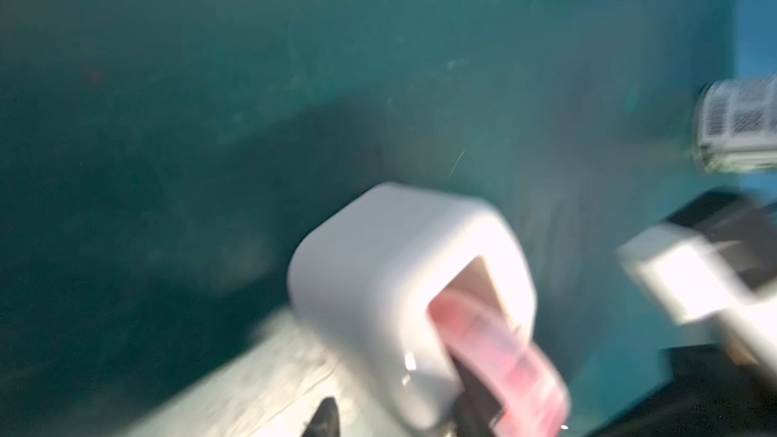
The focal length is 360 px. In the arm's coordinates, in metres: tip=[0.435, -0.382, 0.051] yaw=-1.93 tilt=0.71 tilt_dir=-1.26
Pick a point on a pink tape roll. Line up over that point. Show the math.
Pink tape roll: pixel (509, 367)
Where the gripper would land: (399, 382)
Offset right in the image ≈ 0.025 m
Offset up in the image ≈ 0.003 m
Image right, in the arm's axes = (cos(yaw), sin(yaw)) = (cos(-1.93), sin(-1.93)) = (-0.352, -0.936)
Image up, in the arm's axes = (-sin(yaw), cos(yaw)) = (0.936, -0.352)
Move = offset right · image right + offset up · image up = 0.025 · (-0.352, -0.936) + 0.003 · (0.936, -0.352) = (-0.006, -0.024) m
Goal = tip + move = (0.435, -0.382) + (-0.006, -0.024) = (0.429, -0.406) m
Distance to move = √((-0.006)² + (-0.024)²) = 0.025 m
Lined up before moving (within 0.02 m)? 0.025 ≥ 0.02, so no
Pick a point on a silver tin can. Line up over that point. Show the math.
Silver tin can: pixel (759, 118)
Where the gripper would land: (399, 382)
Offset right in the image ≈ 0.330 m
Offset up in the image ≈ 0.083 m
Image right, in the arm's axes = (cos(yaw), sin(yaw)) = (cos(-1.93), sin(-1.93)) = (-0.352, -0.936)
Image up, in the arm's axes = (-sin(yaw), cos(yaw)) = (0.936, -0.352)
Move = offset right · image right + offset up · image up = 0.330 · (-0.352, -0.936) + 0.083 · (0.936, -0.352) = (-0.038, -0.338) m
Goal = tip + move = (0.435, -0.382) + (-0.038, -0.338) = (0.397, -0.720) m
Distance to move = √((-0.038)² + (-0.338)²) = 0.340 m
Lined up before moving (within 0.02 m)? 0.340 ≥ 0.02, so no
